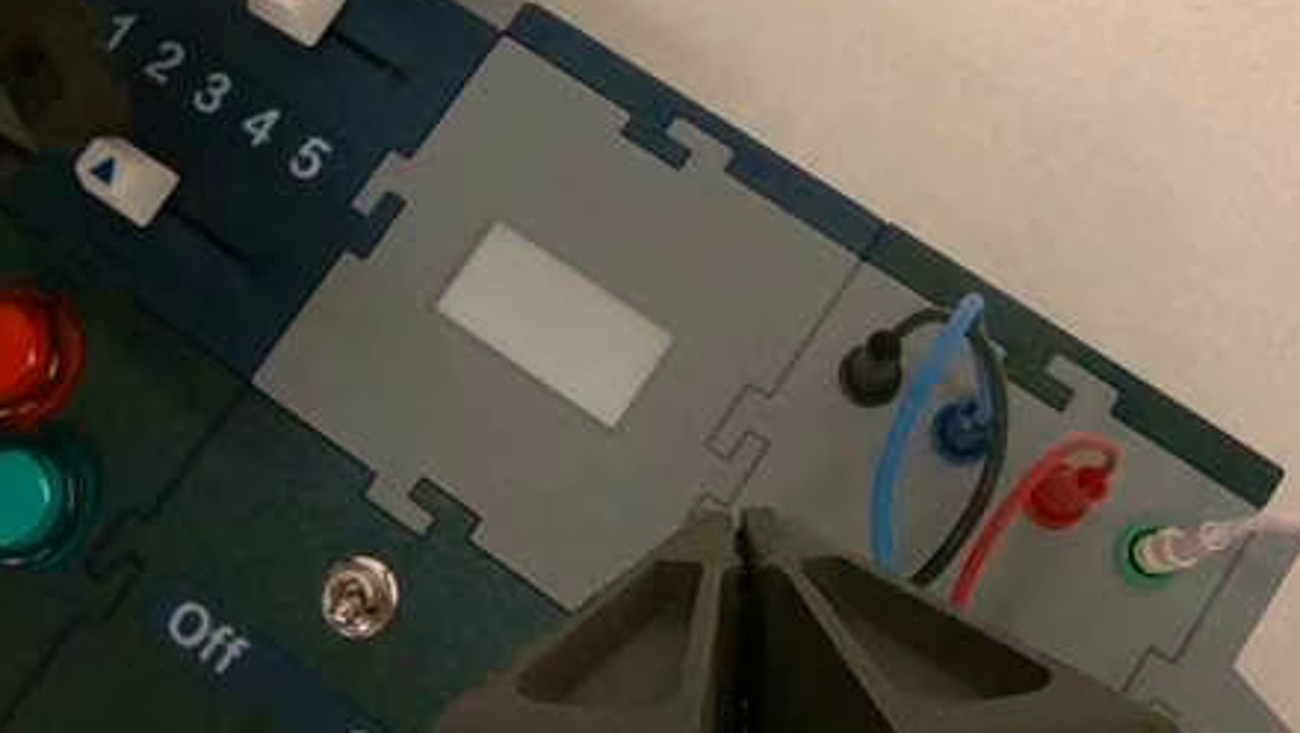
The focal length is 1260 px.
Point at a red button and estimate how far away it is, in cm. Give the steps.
Position in the image: (19, 338)
Opposite edges: (14, 291), (14, 427)
Span in pixels = 427 - 291 = 136 px
Real span ~ 3.0 cm
Depth = focal length * real span / span in pixels = 1260 * 3.0 / 136 = 27.8 cm
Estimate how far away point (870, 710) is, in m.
0.086
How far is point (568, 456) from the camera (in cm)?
27.4
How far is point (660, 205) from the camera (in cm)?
28.4
